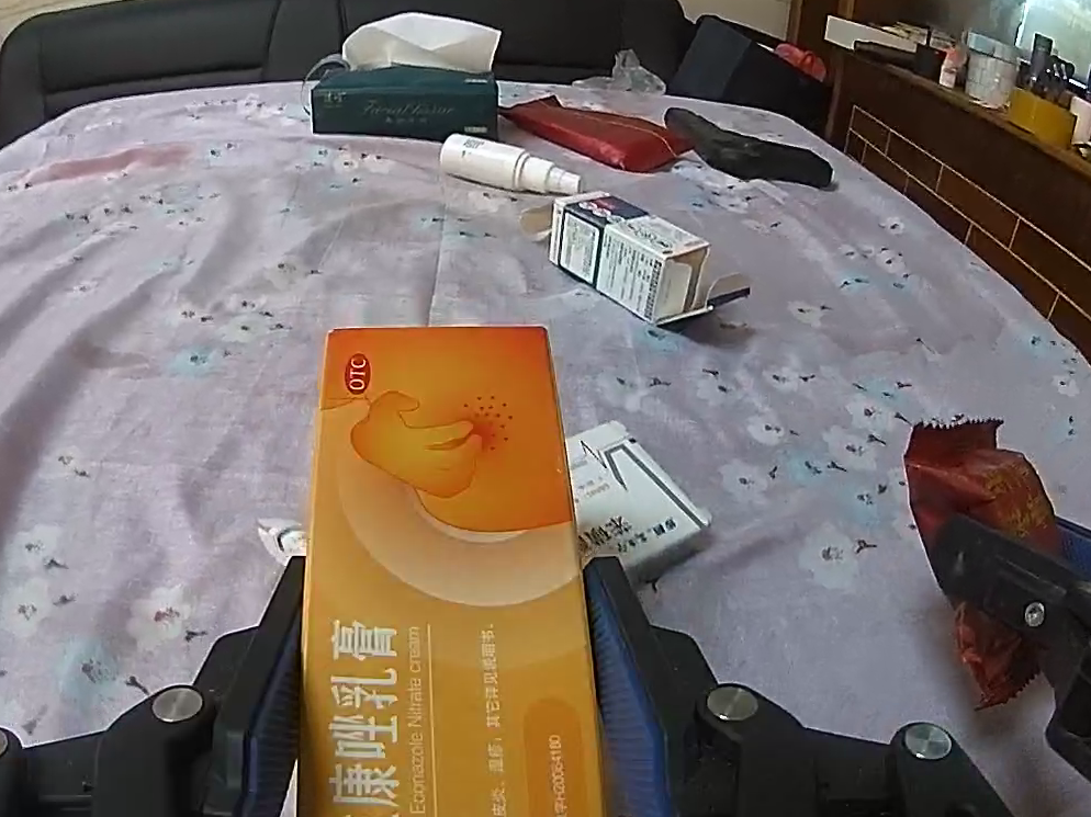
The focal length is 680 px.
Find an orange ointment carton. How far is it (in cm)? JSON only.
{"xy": [450, 732], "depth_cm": 8.7}
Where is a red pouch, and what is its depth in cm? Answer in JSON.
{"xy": [956, 468], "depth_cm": 13.1}
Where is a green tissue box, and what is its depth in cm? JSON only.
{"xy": [419, 102], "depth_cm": 47.4}
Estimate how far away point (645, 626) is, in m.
0.09
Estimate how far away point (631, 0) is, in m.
1.38
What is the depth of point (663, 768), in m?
0.07
